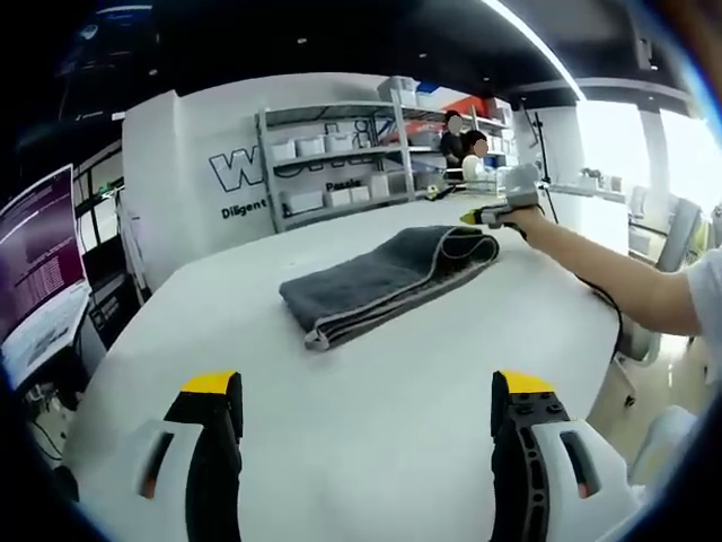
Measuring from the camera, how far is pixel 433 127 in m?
3.27

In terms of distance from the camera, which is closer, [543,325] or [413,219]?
[543,325]

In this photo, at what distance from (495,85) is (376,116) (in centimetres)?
289.9

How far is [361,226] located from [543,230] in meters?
0.65

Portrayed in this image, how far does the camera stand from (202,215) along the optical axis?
85.86 inches

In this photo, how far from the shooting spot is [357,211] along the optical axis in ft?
9.54

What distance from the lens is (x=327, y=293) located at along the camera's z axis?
32.4 centimetres

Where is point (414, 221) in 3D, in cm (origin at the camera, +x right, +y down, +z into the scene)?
(17.1, -17.0, 81.2)

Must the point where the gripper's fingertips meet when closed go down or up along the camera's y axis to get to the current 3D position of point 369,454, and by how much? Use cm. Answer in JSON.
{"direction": "down", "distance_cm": 7.4}

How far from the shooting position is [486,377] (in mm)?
170

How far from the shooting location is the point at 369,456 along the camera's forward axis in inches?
4.94

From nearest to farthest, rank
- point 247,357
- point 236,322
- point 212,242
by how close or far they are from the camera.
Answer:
point 247,357 → point 236,322 → point 212,242

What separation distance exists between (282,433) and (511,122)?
19.340 ft

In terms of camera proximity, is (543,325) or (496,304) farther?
(496,304)

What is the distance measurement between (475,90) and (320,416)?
539.5 centimetres

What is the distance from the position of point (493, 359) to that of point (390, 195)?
2703 mm

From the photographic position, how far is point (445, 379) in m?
0.18

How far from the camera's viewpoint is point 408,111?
258.3 cm

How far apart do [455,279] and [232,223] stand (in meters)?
2.69

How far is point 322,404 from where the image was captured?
177 millimetres

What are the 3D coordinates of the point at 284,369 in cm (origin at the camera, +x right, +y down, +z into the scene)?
(-8.4, 10.3, 22.4)

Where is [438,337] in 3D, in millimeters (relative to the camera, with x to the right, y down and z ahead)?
(77, 70, 238)

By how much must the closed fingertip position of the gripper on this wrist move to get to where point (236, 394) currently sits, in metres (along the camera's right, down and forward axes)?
(-0.056, 0.006, -0.037)

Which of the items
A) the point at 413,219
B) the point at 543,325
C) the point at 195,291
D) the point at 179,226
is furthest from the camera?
the point at 179,226

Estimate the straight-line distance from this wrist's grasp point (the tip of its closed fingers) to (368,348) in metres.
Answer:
0.12

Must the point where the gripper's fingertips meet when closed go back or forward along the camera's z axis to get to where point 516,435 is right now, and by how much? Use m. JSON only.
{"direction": "back", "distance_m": 0.071}

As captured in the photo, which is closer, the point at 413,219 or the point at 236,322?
the point at 236,322
